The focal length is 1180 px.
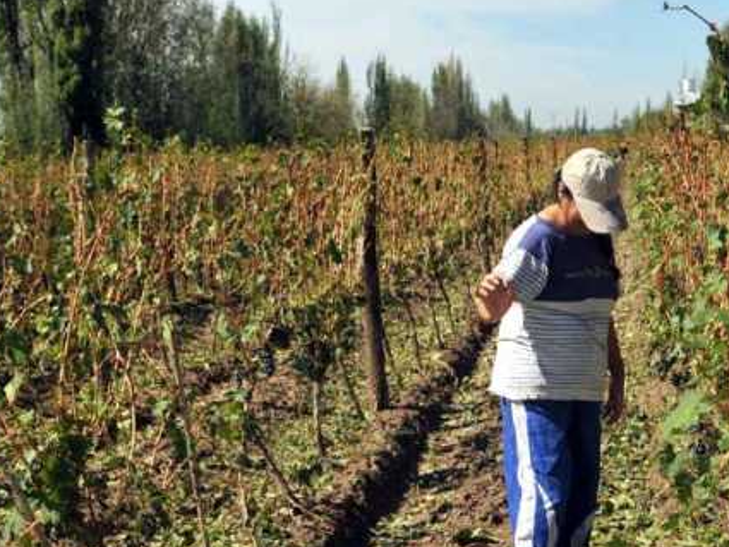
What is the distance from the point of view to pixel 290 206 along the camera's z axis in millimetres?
7926

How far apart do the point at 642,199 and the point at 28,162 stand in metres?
6.26

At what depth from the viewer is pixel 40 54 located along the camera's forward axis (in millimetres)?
26682

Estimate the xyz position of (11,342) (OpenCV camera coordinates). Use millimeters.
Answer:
(-937, 182, 3205)

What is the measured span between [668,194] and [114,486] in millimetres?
5152

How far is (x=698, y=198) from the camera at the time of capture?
262 inches

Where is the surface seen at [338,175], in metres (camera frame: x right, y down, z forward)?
(-0.18, -0.72, 8.69)

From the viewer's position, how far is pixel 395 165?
10.2 m

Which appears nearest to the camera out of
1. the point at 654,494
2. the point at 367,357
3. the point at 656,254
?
the point at 654,494

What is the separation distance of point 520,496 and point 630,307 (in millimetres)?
6551

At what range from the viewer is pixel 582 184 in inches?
131

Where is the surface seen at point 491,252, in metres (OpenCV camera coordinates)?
(1.37, -0.22, 12.55)

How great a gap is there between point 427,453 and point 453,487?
68cm

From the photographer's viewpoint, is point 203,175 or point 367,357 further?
point 203,175

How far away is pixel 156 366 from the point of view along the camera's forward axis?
5113mm

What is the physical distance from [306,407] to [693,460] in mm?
3782

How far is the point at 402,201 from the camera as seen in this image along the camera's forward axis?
1012cm

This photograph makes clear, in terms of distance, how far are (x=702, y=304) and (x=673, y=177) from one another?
17.4 ft

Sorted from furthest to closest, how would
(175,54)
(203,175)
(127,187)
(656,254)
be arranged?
1. (175,54)
2. (203,175)
3. (656,254)
4. (127,187)

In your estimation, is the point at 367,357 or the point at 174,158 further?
the point at 174,158

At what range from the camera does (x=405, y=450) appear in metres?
5.76

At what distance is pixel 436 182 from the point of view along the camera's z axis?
1039 cm

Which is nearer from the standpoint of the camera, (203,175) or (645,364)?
(645,364)
